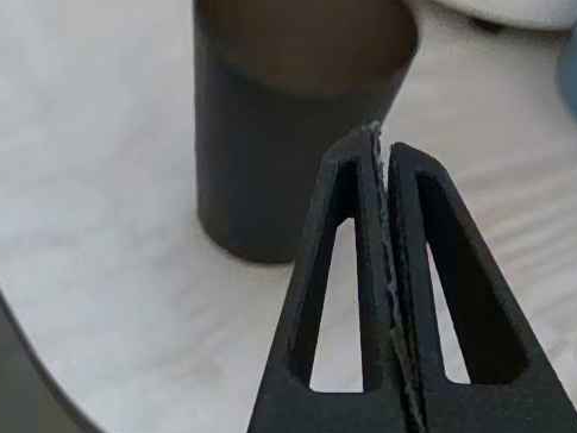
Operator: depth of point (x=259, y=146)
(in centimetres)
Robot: 26.7 centimetres
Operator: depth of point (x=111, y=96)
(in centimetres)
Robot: 37.9 centimetres
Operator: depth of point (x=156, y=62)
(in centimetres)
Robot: 39.8 centimetres
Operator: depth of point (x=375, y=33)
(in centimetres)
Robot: 28.7 centimetres
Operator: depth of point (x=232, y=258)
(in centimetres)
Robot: 33.4 centimetres
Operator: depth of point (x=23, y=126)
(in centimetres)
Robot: 36.0 centimetres
